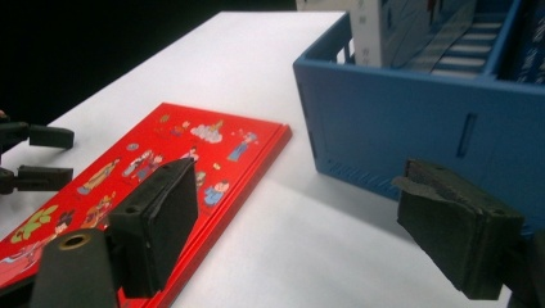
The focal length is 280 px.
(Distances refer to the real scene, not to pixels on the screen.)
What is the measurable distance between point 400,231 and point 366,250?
23 millimetres

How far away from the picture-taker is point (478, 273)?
2.48 inches

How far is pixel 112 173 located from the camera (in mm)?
250

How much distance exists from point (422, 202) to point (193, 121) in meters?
0.238

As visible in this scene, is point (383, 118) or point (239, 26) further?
point (239, 26)

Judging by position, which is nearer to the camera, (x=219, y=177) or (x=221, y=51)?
(x=219, y=177)

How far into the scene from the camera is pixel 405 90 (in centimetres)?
11.8

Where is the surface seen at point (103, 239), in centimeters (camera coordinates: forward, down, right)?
(6.2, 1.9, -3.8)

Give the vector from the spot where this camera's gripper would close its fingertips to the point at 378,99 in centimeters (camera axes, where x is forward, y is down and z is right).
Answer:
(1.7, -3.2, 4.1)

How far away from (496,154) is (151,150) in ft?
0.823

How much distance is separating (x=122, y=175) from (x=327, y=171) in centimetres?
17.6

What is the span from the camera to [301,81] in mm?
153

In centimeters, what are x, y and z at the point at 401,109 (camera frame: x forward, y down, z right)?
(12.5, -2.0, 5.8)

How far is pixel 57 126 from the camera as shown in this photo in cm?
37.9

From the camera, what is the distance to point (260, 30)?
0.436 m

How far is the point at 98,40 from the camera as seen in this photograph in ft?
3.139

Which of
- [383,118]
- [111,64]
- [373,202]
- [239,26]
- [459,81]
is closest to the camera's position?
[459,81]

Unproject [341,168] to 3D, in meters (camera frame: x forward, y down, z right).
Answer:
(0.186, 0.010, 0.046)

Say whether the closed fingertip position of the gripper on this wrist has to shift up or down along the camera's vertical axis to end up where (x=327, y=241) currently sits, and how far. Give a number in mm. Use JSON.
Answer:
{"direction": "down", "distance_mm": 46}

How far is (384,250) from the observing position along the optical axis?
6.15 inches

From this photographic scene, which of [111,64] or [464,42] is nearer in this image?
[464,42]

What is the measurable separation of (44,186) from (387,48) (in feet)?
1.017

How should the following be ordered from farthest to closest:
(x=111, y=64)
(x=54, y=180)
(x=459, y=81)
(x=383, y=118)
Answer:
1. (x=111, y=64)
2. (x=54, y=180)
3. (x=383, y=118)
4. (x=459, y=81)

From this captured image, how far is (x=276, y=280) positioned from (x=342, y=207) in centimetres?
6.1

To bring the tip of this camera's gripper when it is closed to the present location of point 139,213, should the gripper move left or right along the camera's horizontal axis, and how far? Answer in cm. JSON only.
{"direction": "left", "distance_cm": 3.9}

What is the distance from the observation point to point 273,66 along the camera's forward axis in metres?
0.341

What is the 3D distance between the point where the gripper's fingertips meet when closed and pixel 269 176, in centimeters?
10.6
